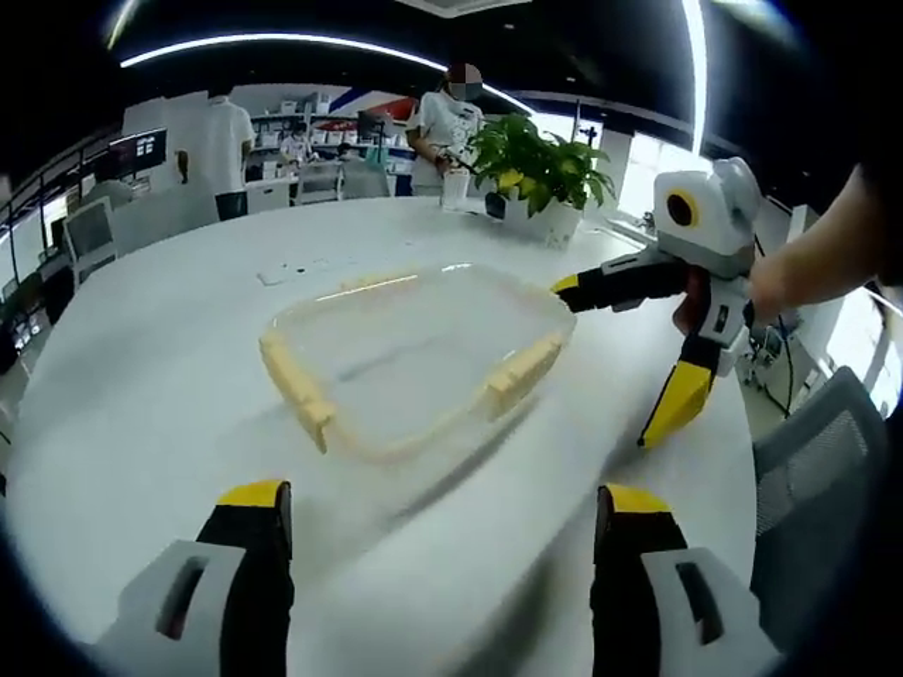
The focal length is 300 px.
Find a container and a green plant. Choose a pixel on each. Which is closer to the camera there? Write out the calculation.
Container: at (400, 370), depth ≈ 23.2 cm
Green plant: at (546, 169), depth ≈ 57.3 cm
Comparison: 23.2 < 57.3
Answer: container
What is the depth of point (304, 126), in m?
3.79
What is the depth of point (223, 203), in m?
1.62
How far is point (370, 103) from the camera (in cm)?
417.7
